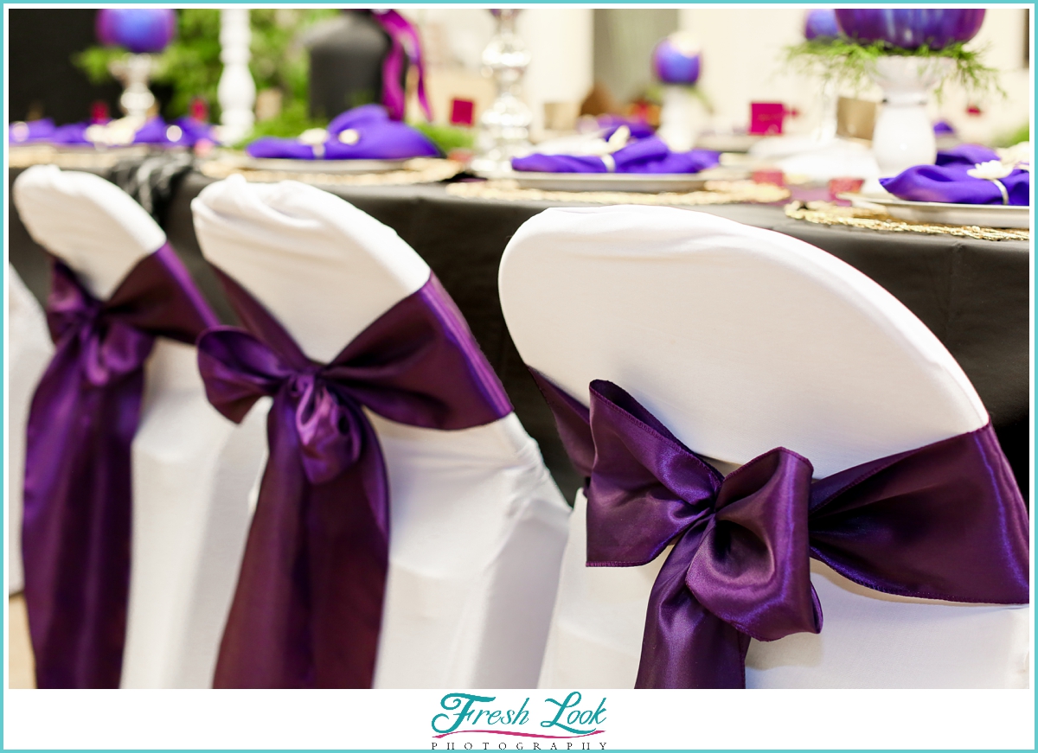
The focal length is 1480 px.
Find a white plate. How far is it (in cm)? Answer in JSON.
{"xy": [622, 180], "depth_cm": 149.0}
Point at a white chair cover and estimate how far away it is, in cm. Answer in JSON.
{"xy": [746, 401], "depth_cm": 106.8}
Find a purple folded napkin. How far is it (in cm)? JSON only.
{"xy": [622, 161], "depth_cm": 152.9}
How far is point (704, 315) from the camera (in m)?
1.041
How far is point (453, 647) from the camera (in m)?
1.309
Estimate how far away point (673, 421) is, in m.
1.120
